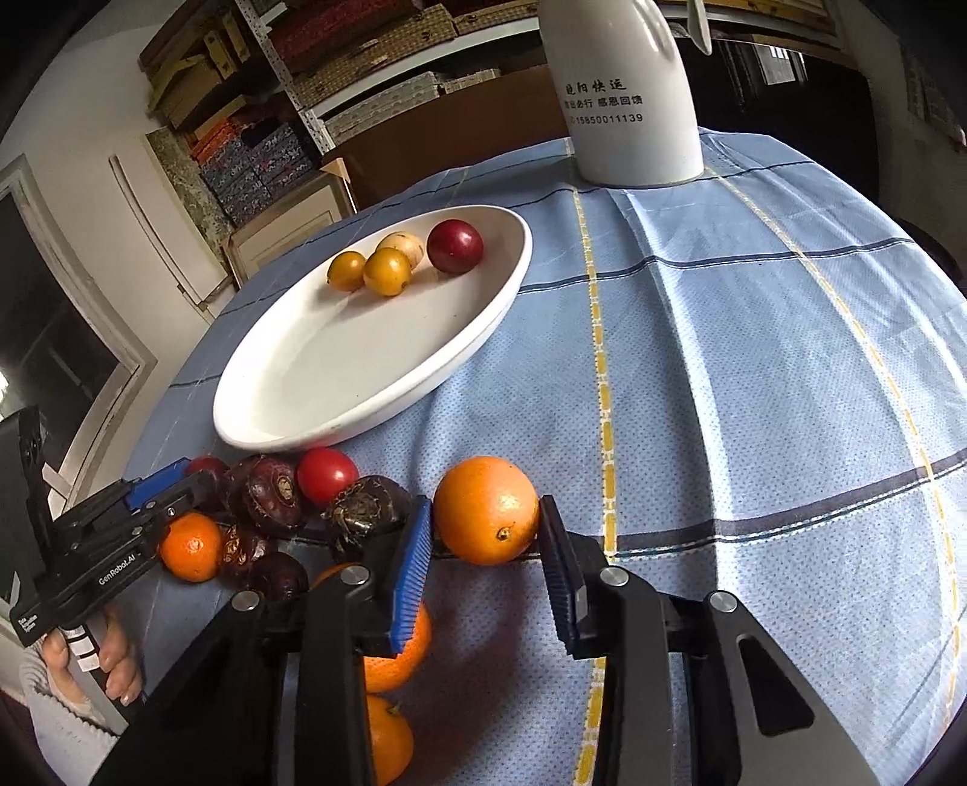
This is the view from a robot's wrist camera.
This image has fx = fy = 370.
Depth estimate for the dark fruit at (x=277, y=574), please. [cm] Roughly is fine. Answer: Approx. 13 centimetres.
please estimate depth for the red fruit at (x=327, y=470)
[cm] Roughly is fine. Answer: Approx. 16 centimetres.
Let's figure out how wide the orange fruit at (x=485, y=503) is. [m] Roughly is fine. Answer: Approx. 0.03 metres.
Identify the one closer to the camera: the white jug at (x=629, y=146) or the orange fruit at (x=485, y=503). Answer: The orange fruit.
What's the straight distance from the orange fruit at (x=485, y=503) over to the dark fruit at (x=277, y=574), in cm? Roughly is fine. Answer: Approx. 10 centimetres.
